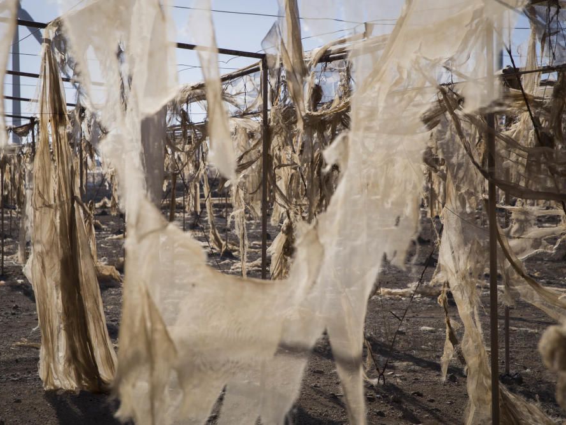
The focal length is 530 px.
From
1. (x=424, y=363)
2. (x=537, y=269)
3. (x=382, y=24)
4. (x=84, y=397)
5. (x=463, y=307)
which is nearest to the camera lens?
(x=382, y=24)

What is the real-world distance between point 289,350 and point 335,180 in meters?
3.33

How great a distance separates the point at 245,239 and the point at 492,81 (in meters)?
4.79

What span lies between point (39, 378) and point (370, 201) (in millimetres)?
4048

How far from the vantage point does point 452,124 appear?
3128 millimetres

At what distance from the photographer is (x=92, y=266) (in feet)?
13.7

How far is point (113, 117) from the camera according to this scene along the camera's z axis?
7.74ft

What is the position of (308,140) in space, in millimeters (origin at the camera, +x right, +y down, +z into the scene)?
(200, -565, 4192)

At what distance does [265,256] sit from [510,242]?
5.60 ft

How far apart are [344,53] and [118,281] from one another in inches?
275

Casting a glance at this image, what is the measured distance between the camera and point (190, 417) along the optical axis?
1.82 metres

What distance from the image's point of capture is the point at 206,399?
1815 mm

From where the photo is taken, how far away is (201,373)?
5.90 ft

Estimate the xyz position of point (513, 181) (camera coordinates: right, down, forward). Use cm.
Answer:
(119, -16, 278)

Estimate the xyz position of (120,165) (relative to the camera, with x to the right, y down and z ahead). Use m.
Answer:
(-0.58, -0.17, 1.89)

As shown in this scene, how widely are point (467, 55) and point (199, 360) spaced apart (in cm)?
174

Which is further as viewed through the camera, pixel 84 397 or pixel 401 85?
pixel 84 397

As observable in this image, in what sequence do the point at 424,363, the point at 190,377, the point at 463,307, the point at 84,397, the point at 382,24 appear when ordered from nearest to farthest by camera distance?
the point at 190,377, the point at 382,24, the point at 463,307, the point at 84,397, the point at 424,363

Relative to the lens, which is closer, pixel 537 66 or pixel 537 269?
pixel 537 66

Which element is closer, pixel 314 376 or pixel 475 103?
pixel 475 103

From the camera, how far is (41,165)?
13.6 ft

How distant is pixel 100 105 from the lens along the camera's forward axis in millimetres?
2461

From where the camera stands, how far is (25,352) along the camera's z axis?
5.54 metres
